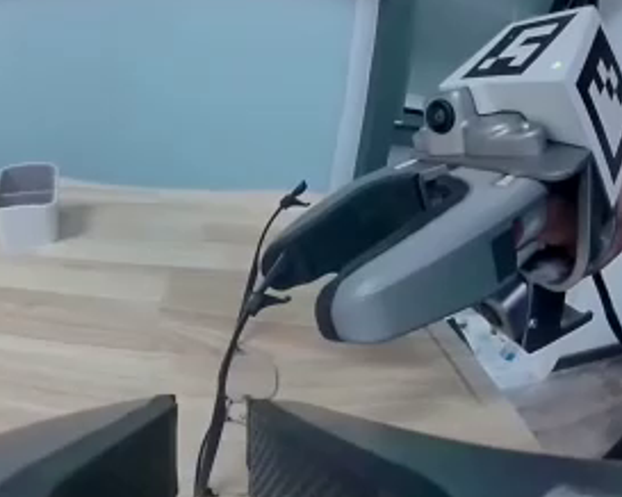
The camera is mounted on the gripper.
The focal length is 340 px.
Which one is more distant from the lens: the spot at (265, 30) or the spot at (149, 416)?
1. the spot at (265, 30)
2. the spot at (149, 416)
1
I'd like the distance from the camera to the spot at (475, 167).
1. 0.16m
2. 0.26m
1
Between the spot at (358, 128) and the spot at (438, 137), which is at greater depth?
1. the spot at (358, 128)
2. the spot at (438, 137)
1
